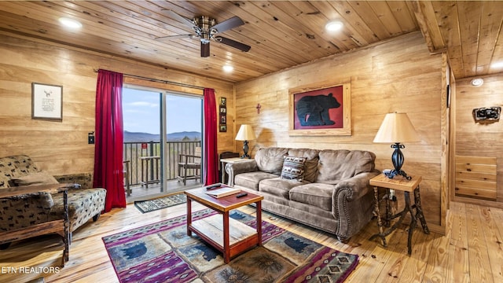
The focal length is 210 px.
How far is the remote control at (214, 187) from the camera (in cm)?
266.8
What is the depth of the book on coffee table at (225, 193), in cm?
236.1
